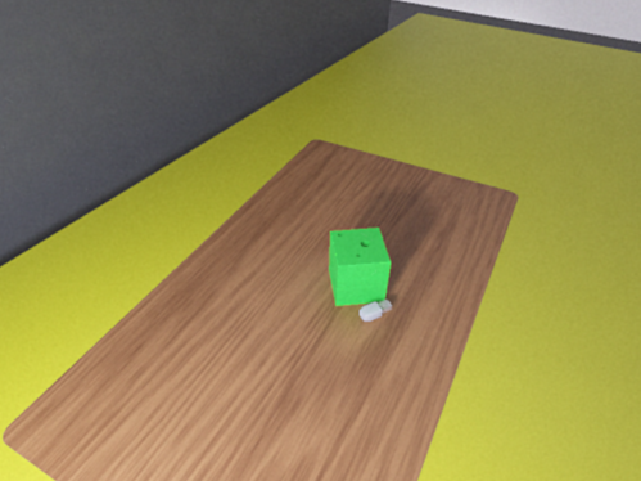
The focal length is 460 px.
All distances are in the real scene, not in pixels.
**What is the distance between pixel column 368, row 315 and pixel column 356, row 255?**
7.2 centimeters

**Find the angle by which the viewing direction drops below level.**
42°

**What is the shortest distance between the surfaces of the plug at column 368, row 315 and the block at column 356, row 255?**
0.5 centimeters

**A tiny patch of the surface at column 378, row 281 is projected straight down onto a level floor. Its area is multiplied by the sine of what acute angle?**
0°

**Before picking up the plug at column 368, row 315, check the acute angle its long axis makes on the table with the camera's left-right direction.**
28°

